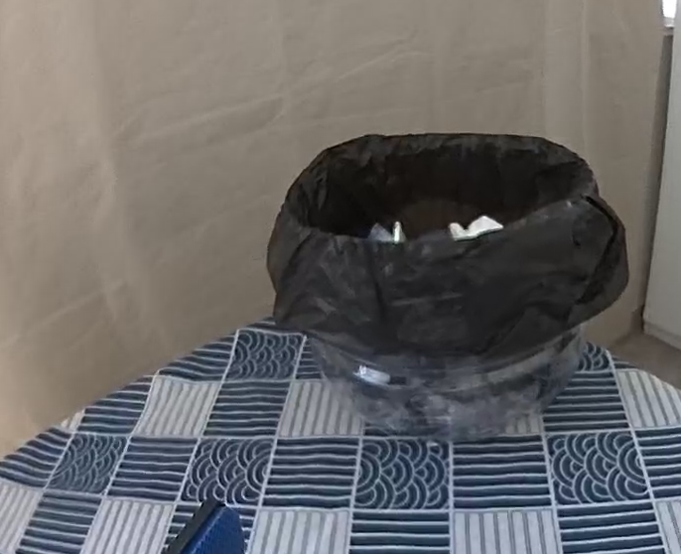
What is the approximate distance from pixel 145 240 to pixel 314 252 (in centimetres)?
43.2

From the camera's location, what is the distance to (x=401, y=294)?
0.374m

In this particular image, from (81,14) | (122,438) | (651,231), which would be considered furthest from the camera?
(651,231)

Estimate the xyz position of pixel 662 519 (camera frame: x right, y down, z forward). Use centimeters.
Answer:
(21.8, 16.8, 35.6)

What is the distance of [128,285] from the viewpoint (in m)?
0.762

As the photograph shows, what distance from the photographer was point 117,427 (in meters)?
0.550

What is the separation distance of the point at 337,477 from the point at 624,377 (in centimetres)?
26.4

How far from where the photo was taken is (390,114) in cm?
89.8

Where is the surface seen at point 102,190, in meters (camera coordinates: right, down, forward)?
(-0.293, -0.108, 0.703)

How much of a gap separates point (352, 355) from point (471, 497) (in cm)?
13.4

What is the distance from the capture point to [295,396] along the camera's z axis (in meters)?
0.547

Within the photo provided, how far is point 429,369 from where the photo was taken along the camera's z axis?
399mm

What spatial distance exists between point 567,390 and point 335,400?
0.665ft

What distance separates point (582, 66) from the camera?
1091 mm

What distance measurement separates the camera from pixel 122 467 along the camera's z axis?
0.504m

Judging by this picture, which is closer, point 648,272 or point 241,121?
point 241,121

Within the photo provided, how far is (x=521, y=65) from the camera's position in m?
1.007

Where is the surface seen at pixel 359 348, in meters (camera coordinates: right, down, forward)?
(0.013, 0.047, 0.402)

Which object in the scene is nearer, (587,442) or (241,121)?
(587,442)

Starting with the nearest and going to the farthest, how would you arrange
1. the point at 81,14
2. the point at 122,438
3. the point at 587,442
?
the point at 587,442, the point at 122,438, the point at 81,14

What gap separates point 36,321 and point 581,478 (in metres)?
0.641

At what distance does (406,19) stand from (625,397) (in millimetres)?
636

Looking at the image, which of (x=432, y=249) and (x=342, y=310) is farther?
(x=342, y=310)
